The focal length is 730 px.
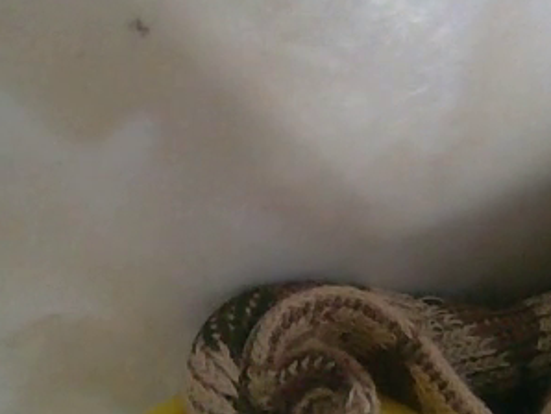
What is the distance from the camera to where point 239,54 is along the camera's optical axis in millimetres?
66

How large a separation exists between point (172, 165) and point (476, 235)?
0.152 feet

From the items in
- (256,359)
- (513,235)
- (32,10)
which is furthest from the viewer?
(513,235)

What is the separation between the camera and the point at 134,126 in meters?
0.068

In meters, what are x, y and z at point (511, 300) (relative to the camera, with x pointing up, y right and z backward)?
(-0.015, 0.037, -0.115)

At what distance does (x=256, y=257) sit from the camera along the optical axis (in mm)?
87

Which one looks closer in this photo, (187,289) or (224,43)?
(224,43)

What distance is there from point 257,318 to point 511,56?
41 millimetres

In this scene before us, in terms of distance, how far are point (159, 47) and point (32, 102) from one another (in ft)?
0.040

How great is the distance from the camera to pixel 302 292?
8.7 centimetres

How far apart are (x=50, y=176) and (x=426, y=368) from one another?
4.8 cm

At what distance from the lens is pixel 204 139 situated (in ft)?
0.236

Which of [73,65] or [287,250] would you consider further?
[287,250]

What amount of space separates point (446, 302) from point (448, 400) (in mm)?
21

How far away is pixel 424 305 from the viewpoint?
10.0 centimetres

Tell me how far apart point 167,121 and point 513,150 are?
0.044m

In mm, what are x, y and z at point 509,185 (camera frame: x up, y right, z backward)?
(3, 30, -94)

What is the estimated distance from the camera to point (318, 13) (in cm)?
6.6

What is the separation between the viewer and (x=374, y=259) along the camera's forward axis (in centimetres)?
9.5

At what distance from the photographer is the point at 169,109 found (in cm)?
6.8

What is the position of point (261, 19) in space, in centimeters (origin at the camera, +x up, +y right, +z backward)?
(1.7, -0.1, -6.5)

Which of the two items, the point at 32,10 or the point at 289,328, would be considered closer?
the point at 32,10

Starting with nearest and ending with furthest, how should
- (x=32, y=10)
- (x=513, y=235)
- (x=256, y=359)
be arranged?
(x=32, y=10) → (x=256, y=359) → (x=513, y=235)
